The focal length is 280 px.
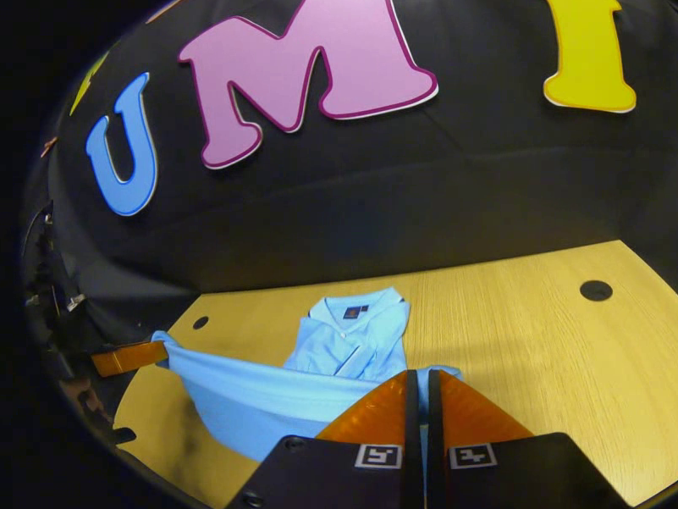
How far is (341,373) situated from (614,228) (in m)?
0.550

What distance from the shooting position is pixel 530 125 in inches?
9.91

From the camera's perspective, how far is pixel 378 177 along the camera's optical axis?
1.195 feet

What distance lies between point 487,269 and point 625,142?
36.0 cm

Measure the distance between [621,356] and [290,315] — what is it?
1.732ft

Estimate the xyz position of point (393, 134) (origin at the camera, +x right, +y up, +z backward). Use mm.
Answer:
(61, 178, -315)

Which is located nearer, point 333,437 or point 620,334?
point 333,437

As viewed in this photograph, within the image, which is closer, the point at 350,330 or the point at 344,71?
the point at 344,71

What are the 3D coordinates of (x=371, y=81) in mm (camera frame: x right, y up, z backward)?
(21, 241, -270)

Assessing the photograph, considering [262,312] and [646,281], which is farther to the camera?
[262,312]

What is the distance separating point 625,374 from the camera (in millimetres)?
130

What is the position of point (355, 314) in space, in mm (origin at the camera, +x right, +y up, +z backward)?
(23, -110, -428)

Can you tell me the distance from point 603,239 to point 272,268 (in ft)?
2.209

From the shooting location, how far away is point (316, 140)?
0.341 metres

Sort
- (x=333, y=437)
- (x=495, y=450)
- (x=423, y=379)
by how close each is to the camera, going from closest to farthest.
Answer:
(x=495, y=450)
(x=333, y=437)
(x=423, y=379)

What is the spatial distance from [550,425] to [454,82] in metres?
0.452

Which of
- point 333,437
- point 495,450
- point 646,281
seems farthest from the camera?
point 646,281

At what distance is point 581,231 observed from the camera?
33.0 cm

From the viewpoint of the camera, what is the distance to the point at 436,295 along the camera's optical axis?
1.338ft

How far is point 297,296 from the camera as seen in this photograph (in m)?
0.558

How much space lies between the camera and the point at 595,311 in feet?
0.739

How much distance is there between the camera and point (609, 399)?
12.4 cm

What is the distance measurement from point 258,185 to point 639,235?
2.384ft
